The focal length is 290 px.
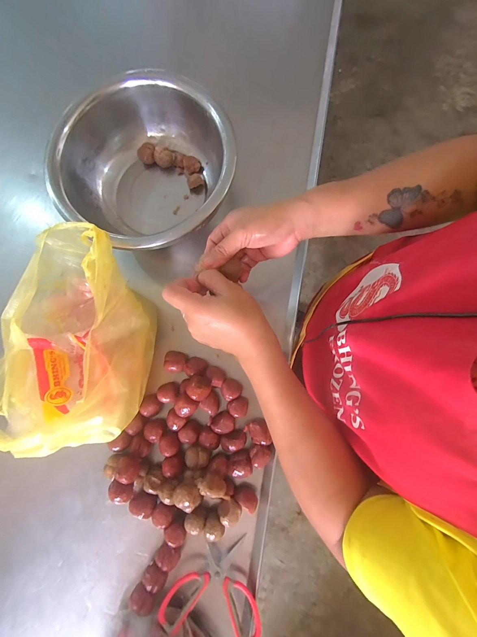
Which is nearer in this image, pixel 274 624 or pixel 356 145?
pixel 274 624

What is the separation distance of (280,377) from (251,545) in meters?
0.312

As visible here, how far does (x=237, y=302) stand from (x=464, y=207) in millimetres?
263

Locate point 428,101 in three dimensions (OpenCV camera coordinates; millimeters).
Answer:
(929, -1060, 1403)

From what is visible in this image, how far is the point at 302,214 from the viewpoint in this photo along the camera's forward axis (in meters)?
0.305

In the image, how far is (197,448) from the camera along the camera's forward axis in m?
0.440

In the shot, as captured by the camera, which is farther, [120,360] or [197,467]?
[197,467]

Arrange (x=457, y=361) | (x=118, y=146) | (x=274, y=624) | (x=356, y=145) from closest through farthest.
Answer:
(x=457, y=361) → (x=118, y=146) → (x=274, y=624) → (x=356, y=145)

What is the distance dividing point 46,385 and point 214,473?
0.259m

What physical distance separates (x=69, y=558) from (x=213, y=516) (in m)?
0.235

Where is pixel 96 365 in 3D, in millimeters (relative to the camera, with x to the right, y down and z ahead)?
(-192, 63, 389)

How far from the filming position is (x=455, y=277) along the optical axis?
0.193 m

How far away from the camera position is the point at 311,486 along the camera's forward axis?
27.6 centimetres

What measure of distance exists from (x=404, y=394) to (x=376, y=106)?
1.759 m

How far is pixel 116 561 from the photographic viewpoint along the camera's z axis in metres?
0.439

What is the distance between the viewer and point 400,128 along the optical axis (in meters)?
1.356

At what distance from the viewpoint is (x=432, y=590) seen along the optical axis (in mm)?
177

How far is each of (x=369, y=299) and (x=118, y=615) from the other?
55.2 cm

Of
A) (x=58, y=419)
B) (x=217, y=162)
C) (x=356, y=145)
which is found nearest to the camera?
(x=58, y=419)

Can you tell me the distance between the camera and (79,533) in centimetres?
44.4

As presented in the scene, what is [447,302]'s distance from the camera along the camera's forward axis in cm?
20.0

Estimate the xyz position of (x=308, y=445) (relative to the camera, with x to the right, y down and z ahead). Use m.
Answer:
(0.070, 0.125, 0.285)

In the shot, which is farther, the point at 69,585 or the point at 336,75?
the point at 336,75
